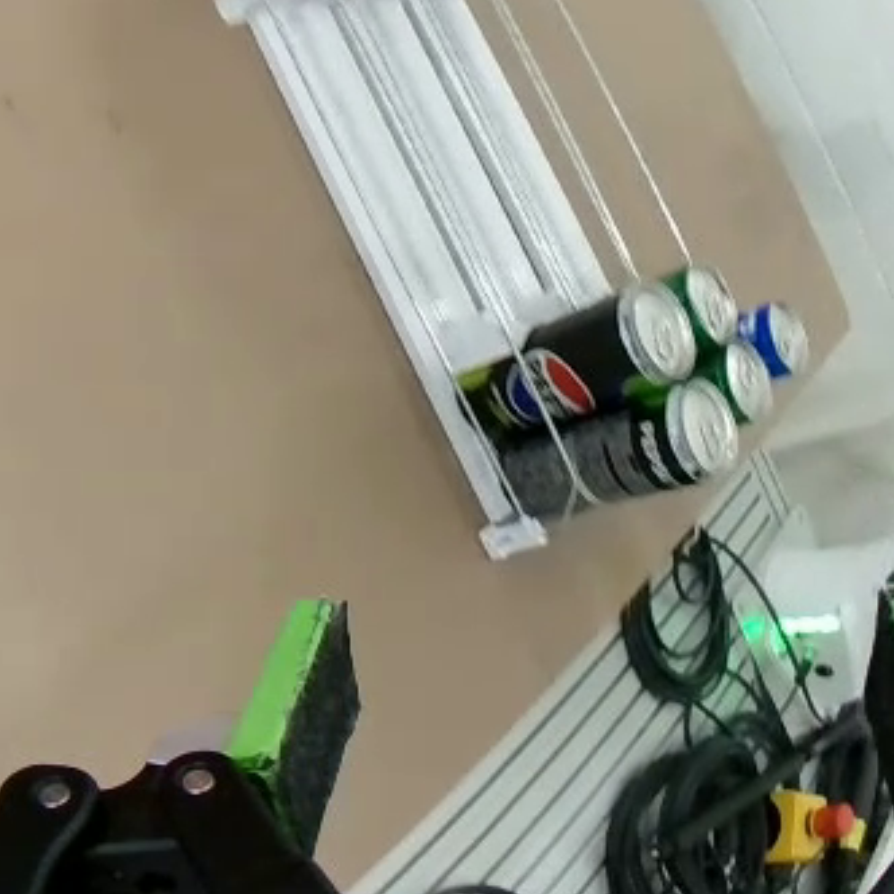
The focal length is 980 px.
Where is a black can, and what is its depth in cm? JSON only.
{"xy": [674, 445], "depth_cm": 49.0}
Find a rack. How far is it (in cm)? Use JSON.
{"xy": [472, 238], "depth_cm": 63.4}
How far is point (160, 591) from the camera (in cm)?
41.6
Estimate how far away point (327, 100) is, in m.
0.578
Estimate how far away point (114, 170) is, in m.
0.467
